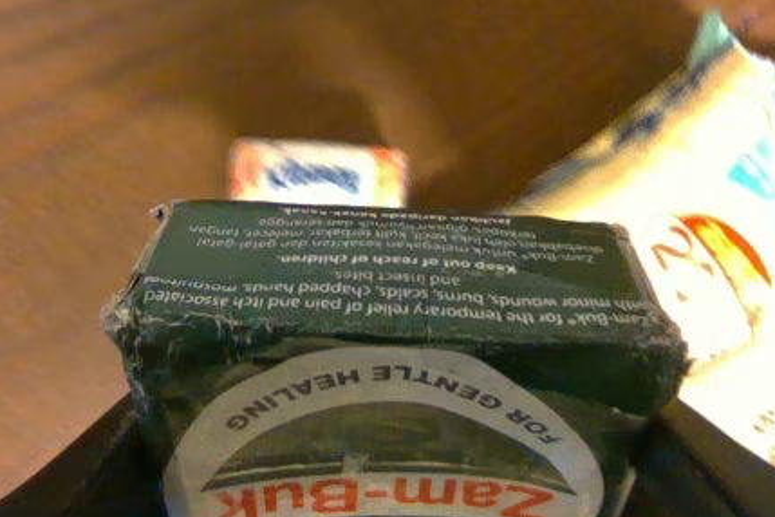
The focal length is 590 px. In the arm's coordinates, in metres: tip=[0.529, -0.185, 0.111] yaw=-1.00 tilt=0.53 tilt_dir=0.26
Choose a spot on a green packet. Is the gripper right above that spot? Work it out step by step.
Green packet: at (400, 364)
Where the gripper would land: (367, 407)
Offset right in the image: about -0.002 m
Offset up in the image: about 0.013 m
Image right, in the arm's axes = (cos(yaw), sin(yaw)) = (cos(-1.00), sin(-1.00)) = (0.540, -0.841)
Image up, in the arm's axes = (-sin(yaw), cos(yaw)) = (0.841, 0.540)
Move = offset right * image right + offset up * image up = -0.002 * (0.540, -0.841) + 0.013 * (0.841, 0.540) = (0.010, 0.009) m
Goal = tip + move = (0.529, -0.185) + (0.010, 0.009) = (0.539, -0.176) m
Length of the move = sqrt(0.010^2 + 0.009^2) = 0.013 m
Lined up (within 0.02 m)? 0.013 < 0.02, so yes
